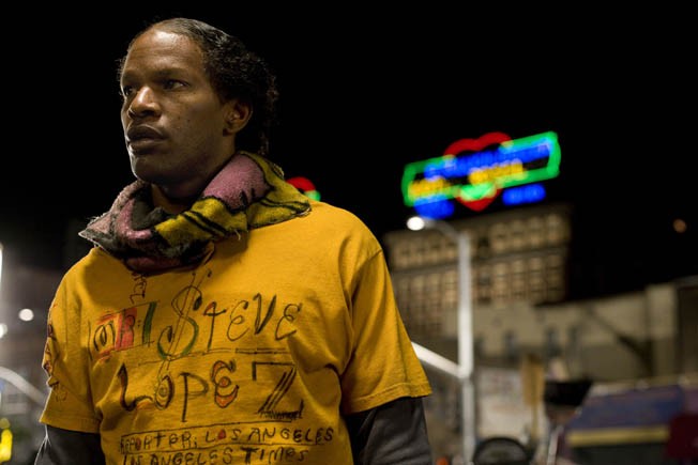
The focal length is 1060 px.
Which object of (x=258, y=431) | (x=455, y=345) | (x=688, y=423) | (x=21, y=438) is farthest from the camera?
(x=455, y=345)

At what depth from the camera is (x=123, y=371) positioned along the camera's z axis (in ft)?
7.86

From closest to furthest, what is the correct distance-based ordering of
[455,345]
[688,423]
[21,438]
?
[21,438], [688,423], [455,345]

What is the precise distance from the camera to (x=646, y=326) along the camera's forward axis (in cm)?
6181

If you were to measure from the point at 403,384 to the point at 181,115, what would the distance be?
819mm

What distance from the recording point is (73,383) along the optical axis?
2.52m

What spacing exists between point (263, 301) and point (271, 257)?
0.40 ft

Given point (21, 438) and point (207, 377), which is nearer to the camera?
point (207, 377)

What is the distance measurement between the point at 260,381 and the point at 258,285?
219 millimetres

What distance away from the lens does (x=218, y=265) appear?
7.95 ft

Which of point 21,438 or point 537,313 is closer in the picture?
point 21,438

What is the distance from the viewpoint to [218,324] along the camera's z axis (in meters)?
2.34

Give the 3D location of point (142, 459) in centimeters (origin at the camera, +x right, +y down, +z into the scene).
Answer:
(-45, 50, 232)

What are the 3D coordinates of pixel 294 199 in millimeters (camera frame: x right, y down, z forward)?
(-131, -80, 2568)

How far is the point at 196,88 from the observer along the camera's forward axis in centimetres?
255

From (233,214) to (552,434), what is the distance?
6.25 m

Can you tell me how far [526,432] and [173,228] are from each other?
24.1 ft

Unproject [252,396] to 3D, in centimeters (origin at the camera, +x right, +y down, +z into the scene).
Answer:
(-21, 35, 227)

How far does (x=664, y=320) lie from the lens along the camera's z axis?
59.6 m

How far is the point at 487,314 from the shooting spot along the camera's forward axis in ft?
236

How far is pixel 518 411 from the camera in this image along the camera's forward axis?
22.6m

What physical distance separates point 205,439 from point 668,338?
197ft

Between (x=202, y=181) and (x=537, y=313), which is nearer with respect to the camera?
(x=202, y=181)
